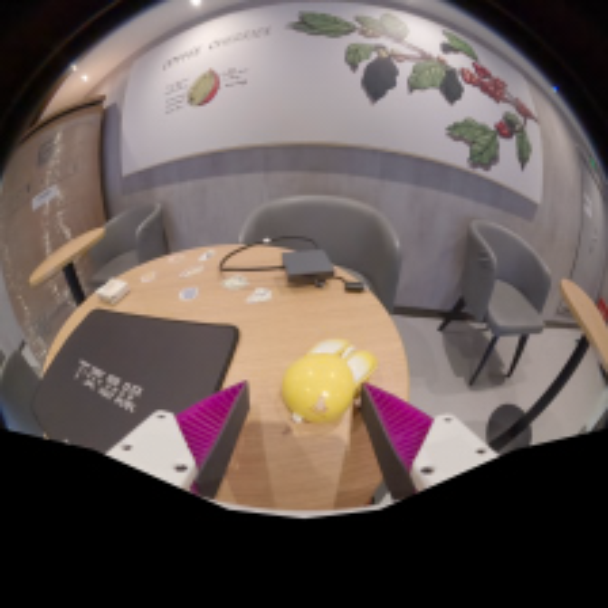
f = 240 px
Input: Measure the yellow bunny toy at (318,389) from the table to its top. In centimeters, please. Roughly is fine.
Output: 4 centimetres.
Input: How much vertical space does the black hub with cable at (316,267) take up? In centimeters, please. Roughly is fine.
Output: 3 centimetres.
